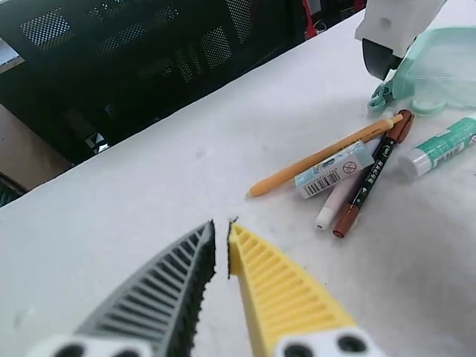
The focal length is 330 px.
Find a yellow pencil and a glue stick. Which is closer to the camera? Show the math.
Yellow pencil: at (319, 158), depth ≈ 27.8 cm
Glue stick: at (438, 145), depth ≈ 23.4 cm
Compare the depths: 23.4 < 27.8
Answer: glue stick
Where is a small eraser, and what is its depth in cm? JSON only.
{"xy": [335, 171], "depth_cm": 25.0}
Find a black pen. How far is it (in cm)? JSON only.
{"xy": [368, 182], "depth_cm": 24.6}
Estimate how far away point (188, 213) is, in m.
0.31
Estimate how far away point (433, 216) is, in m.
0.22
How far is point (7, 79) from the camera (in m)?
1.22
